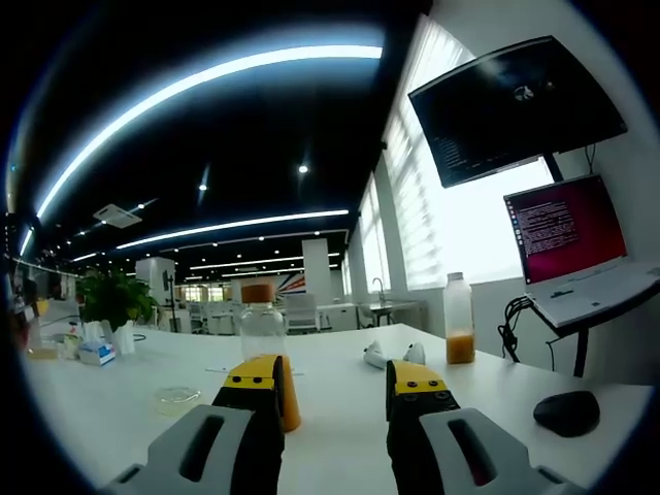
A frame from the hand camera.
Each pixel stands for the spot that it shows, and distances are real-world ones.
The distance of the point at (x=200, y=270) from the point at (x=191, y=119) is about 12.8 feet.
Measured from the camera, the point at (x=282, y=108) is 6.9 feet away.
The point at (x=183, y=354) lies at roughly 1.9 feet from the camera.
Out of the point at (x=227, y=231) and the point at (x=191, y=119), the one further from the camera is the point at (x=227, y=231).
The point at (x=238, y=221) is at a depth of 13.9 feet.
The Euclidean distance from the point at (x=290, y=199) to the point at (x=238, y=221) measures 4.1 feet.
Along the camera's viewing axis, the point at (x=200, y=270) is 15.3 feet out.
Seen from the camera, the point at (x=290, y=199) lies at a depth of 13.4 feet.
